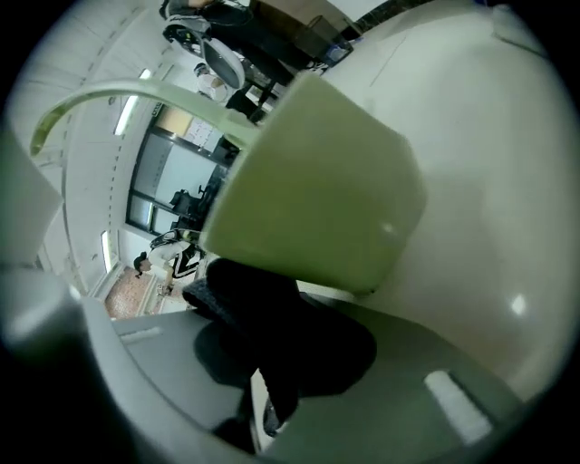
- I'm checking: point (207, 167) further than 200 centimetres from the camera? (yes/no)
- yes
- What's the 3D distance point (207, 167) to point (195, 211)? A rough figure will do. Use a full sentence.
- As the crow flies, point (207, 167) to point (195, 211) is 129 centimetres.
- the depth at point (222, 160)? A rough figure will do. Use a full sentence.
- The distance between the lens and point (222, 160) is 287 centimetres.
